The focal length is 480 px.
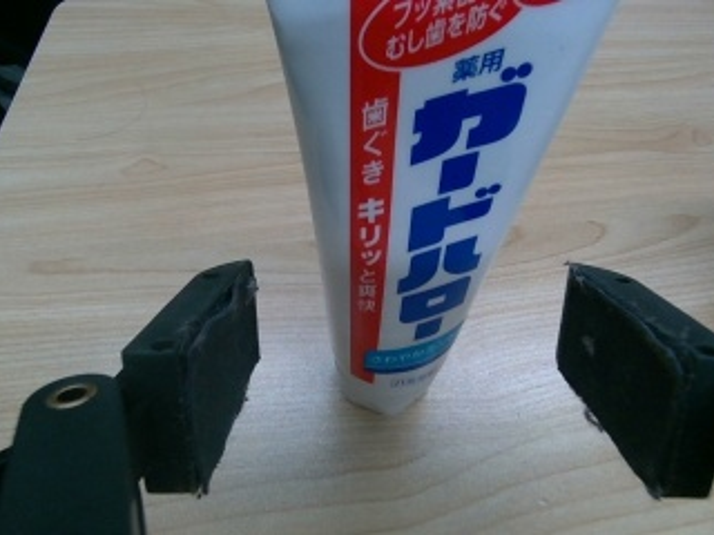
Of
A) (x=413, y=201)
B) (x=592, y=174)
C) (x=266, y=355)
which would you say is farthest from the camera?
(x=592, y=174)

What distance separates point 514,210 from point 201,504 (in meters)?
0.131

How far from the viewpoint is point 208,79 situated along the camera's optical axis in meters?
0.281

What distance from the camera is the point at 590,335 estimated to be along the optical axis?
0.296 feet

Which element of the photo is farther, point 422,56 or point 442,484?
point 442,484

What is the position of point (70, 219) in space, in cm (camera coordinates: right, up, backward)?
(-12.9, 2.2, -21.7)

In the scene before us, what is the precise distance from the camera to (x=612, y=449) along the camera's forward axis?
0.556ft

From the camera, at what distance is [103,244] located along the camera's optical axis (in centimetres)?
21.0

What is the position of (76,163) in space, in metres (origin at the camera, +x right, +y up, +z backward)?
(-0.137, 0.051, -0.237)

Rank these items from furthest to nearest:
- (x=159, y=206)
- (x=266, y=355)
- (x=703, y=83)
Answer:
(x=703, y=83), (x=159, y=206), (x=266, y=355)

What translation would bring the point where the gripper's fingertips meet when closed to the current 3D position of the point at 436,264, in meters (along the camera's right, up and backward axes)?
(0.005, 0.007, 0.008)

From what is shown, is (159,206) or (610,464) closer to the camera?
(610,464)

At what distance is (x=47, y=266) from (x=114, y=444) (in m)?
0.180

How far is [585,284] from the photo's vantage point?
9.1cm

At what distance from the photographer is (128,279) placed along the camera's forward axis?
200mm

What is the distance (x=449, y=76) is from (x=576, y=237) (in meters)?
0.178

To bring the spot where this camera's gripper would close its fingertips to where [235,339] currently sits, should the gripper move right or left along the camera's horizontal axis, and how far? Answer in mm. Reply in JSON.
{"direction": "left", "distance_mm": 34}

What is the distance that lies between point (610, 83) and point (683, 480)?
294mm

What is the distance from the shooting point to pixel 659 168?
25.6 cm

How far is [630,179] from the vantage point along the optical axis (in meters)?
0.250

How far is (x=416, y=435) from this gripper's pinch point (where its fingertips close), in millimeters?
78

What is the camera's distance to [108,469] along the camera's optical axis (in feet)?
0.172

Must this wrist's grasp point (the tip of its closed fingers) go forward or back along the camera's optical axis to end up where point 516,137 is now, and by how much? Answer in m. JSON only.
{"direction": "back", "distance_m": 0.029}

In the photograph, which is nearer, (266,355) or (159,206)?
(266,355)

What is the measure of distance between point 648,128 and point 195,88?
26.2cm

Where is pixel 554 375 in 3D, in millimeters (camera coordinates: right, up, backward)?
(76, -42, -184)

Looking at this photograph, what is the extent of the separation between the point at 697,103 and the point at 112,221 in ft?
1.106
